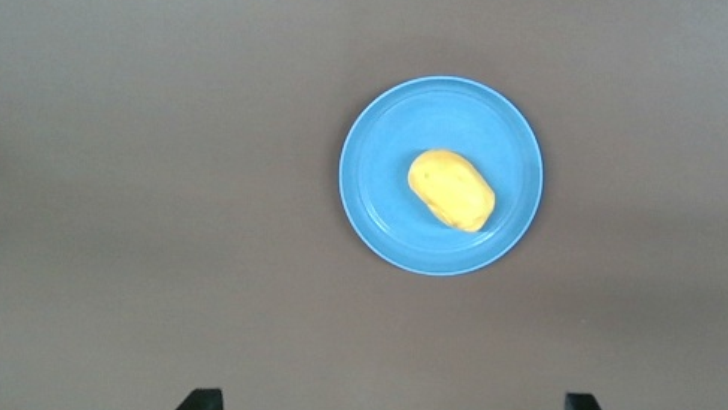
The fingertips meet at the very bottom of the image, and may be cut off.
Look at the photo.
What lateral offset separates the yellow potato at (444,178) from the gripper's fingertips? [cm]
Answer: Right by 2.1 centimetres
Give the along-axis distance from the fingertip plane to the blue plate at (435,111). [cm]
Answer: Around 41.3 centimetres
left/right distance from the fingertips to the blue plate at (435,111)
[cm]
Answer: Right by 1.3 centimetres
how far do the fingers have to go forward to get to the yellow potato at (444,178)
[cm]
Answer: Around 38.1 centimetres
